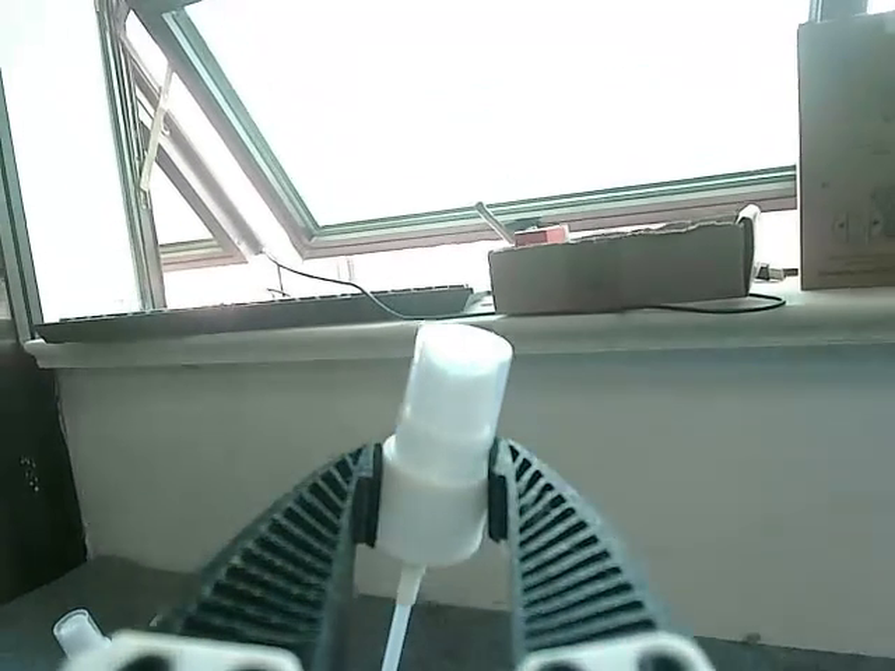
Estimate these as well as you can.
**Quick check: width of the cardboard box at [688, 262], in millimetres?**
51 mm

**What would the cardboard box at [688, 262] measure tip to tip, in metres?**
0.172 m

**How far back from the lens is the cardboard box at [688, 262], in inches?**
15.8 in

